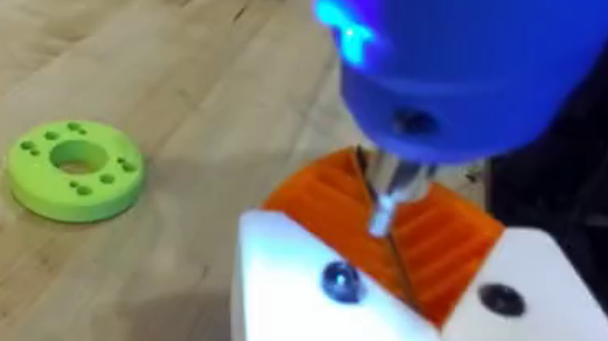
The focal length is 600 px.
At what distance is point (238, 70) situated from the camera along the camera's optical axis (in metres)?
0.575

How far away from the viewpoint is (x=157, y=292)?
1.131ft

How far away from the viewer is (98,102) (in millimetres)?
474

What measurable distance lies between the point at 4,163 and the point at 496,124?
14.87 inches

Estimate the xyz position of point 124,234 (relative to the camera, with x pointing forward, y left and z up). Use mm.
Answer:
(371, 114, -41)

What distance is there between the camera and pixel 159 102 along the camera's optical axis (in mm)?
497

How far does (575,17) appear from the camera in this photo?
0.083 metres

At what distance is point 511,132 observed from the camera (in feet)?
0.318

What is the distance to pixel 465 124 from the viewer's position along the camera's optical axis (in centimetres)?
9.3

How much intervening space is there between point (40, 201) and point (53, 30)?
259 millimetres

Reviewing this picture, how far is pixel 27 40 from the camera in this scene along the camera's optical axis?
521 mm

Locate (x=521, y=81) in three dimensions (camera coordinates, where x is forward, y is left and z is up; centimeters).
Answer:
(8.9, -3.0, 1.3)

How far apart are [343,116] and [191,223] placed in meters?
0.213

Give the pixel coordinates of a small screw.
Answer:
[340, 280]

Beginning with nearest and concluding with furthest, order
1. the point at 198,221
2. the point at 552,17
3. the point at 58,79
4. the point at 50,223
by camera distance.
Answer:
the point at 552,17 → the point at 50,223 → the point at 198,221 → the point at 58,79

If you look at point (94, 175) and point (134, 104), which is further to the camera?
point (134, 104)

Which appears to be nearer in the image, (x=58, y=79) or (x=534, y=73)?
(x=534, y=73)
